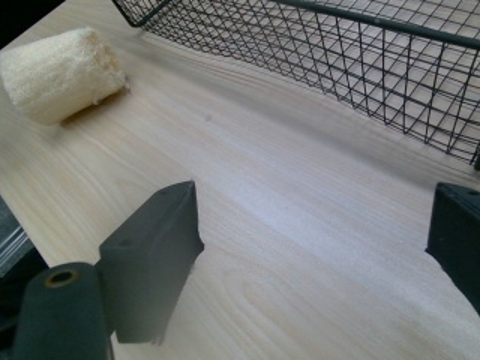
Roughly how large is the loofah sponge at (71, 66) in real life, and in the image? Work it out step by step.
Actual size ≈ 8.6 cm
Endpoints: (11, 96), (109, 49)
Size in pixels = √((109 - 11)² + (96 - 49)²) = 109 px
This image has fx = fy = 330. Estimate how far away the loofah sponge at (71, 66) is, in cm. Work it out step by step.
Distance = focal length · actual size / size in pixels = 330 · 8.6 / 109 = 26.0 cm
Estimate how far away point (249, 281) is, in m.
0.177
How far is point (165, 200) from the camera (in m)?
0.086
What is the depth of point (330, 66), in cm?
22.6
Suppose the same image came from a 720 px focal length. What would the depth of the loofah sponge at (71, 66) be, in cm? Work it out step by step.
Distance = focal length · actual size / size in pixels = 720 · 8.6 / 109 = 56.8 cm
